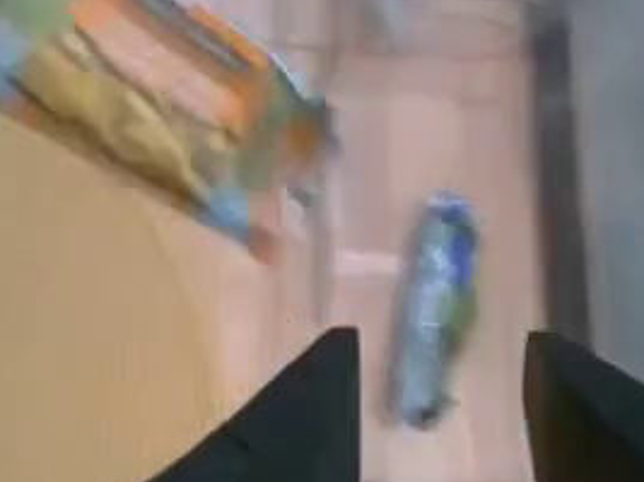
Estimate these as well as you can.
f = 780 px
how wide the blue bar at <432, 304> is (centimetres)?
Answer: 4.1
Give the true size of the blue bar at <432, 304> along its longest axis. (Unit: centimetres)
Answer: 12.6
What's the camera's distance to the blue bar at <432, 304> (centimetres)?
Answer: 40.2
